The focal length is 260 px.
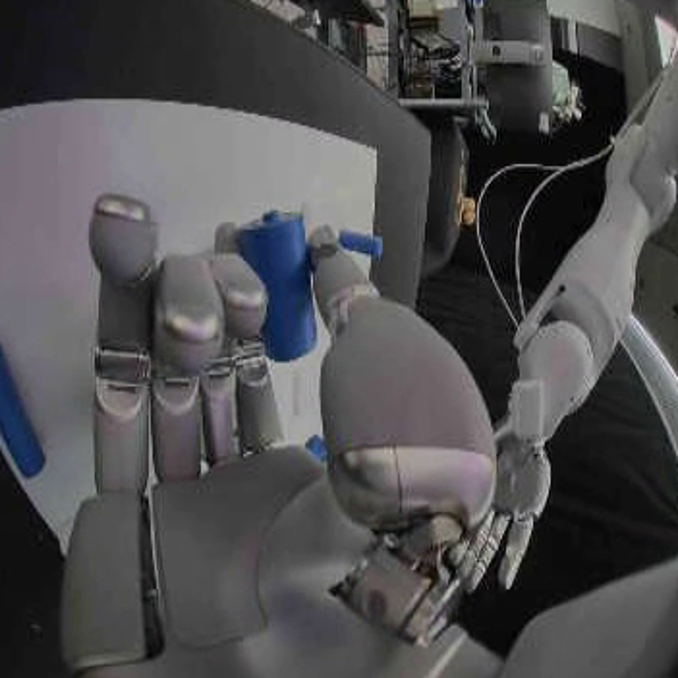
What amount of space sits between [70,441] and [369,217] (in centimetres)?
33.5

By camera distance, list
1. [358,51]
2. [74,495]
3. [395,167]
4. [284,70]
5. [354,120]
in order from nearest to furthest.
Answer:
1. [74,495]
2. [284,70]
3. [354,120]
4. [395,167]
5. [358,51]

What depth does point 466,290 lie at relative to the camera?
2.683m

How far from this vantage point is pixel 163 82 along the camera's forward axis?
78mm

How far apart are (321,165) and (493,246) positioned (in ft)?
11.633

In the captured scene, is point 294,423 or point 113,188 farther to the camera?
point 294,423

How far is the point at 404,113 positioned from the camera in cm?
35.9

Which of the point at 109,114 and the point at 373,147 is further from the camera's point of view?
the point at 373,147

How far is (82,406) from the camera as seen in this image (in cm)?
8.4

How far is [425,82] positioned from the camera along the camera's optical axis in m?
0.990

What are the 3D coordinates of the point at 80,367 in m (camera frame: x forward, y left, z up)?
(0.081, 0.119, -0.016)

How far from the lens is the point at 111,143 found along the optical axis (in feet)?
0.221

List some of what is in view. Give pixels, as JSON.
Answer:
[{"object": "board", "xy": [18, 205]}, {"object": "blue bar", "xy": [6, 408]}]

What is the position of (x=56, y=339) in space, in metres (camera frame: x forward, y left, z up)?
(0.068, 0.121, -0.005)

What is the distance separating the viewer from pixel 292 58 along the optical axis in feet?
0.466

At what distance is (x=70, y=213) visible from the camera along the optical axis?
6.1cm

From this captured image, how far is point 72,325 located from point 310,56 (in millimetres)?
222

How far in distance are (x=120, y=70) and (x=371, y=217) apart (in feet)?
0.967
